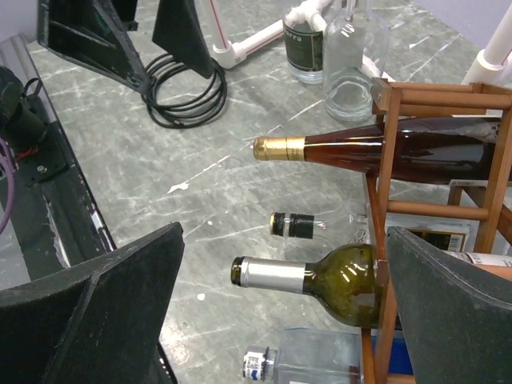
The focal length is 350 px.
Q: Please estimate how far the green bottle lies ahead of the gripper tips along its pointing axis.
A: 54 mm
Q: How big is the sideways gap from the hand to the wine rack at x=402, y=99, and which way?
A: 101 mm to the right
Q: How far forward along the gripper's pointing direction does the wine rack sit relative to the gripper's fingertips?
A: 179 mm
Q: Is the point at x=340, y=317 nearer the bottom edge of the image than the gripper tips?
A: yes
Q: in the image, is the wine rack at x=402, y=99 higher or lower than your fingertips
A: higher
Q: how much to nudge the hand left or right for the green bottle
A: 42 mm to the right
